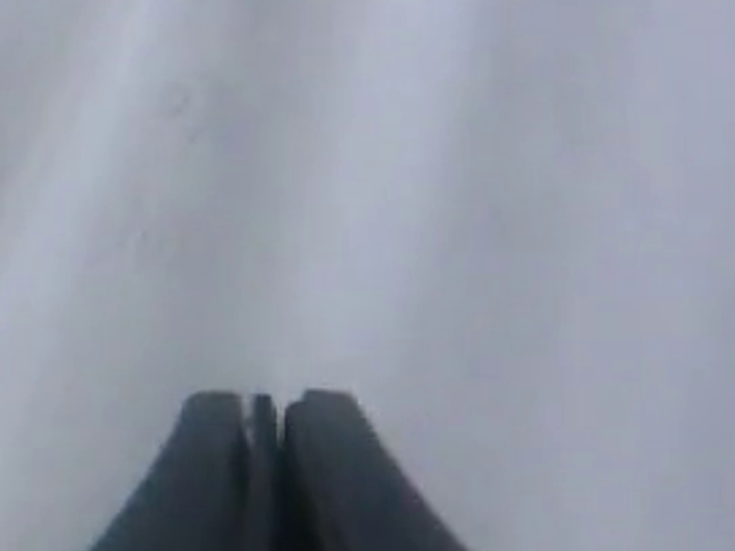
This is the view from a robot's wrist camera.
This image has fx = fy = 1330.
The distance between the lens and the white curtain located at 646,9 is 0.782 m.
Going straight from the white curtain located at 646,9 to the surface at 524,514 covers 0.297 m.
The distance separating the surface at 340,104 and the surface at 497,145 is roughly 0.096 m.
